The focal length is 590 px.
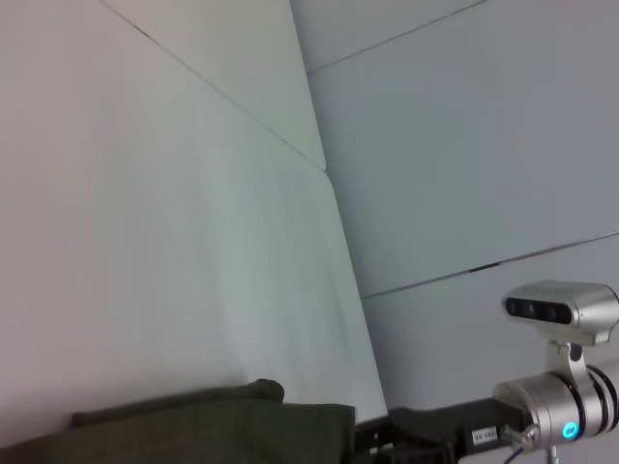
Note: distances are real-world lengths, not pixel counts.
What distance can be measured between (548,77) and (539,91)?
0.02 meters

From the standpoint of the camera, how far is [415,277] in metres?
0.86

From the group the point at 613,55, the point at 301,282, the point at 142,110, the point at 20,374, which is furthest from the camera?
the point at 613,55

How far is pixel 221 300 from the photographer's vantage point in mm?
465

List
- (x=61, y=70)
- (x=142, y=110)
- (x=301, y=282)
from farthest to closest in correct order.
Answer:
(x=301, y=282) → (x=142, y=110) → (x=61, y=70)

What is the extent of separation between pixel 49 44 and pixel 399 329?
0.64 metres

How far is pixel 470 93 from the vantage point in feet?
2.81

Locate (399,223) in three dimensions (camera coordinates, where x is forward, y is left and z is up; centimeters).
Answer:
(87.7, -14.5, 1.8)

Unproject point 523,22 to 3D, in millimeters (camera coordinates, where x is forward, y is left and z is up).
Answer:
(840, -312, 302)

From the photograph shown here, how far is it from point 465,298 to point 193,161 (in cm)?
49.2

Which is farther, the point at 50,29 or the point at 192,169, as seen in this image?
the point at 192,169

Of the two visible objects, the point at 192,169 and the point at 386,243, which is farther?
the point at 386,243

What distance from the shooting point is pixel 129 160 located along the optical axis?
40.1 centimetres

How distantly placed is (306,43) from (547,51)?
368 millimetres

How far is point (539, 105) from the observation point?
82.1 centimetres

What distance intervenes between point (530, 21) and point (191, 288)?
66.7cm

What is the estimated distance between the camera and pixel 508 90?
83.9 cm

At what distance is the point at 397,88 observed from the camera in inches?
35.45

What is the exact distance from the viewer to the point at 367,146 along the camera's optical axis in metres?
0.91

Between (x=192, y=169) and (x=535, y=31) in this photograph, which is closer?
(x=192, y=169)

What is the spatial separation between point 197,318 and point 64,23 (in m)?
0.21

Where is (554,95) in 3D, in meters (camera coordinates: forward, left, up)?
(0.815, -0.345, 0.193)

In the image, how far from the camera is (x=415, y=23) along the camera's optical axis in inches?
35.42
